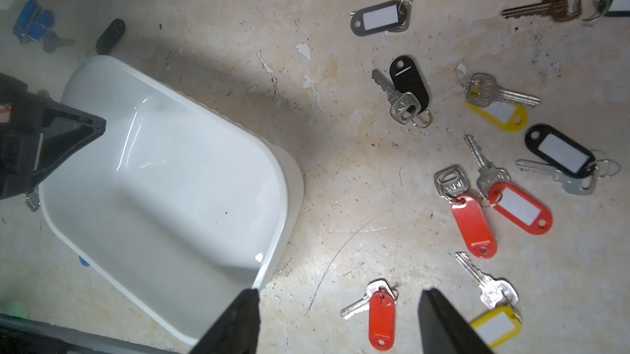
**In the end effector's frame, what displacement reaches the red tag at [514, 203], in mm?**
right: 140 mm, down: 37 mm, forward: 107 mm

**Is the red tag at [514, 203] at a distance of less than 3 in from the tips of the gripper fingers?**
no

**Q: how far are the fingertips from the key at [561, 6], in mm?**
254 mm

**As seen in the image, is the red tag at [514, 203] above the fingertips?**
yes

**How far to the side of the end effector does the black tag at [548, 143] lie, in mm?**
right: 162 mm

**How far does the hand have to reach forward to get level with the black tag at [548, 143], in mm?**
121 mm

